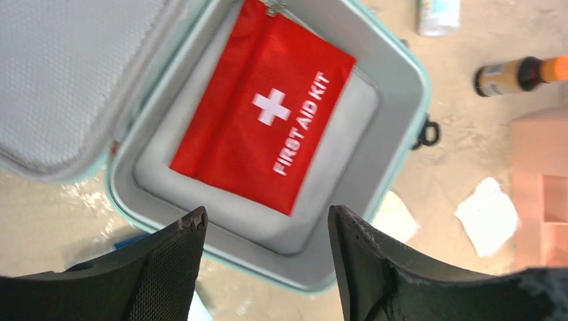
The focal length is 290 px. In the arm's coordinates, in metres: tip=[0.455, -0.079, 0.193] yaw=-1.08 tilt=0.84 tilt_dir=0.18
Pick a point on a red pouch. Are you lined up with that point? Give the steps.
Red pouch: at (253, 136)
Where the gripper would land if lowered straight down: (230, 182)
Offset right in the picture ≈ 0.022 m
Offset up in the picture ≈ 0.046 m
Picture right, in the arm's axes = (cos(yaw), sin(yaw)) = (cos(-1.08), sin(-1.08)) = (0.471, -0.882)
Picture up, in the arm's axes = (-sin(yaw), cos(yaw)) = (0.882, 0.471)
Move = offset right × picture right + offset up × picture up = 0.022 × (0.471, -0.882) + 0.046 × (0.882, 0.471) = (0.051, 0.002) m
Goal = tip + move = (0.455, -0.079) + (0.051, 0.002) = (0.506, -0.077) m
Length of the move = √(0.051² + 0.002²) = 0.051 m
Lined up (within 0.02 m)? 0.051 ≥ 0.02, so no
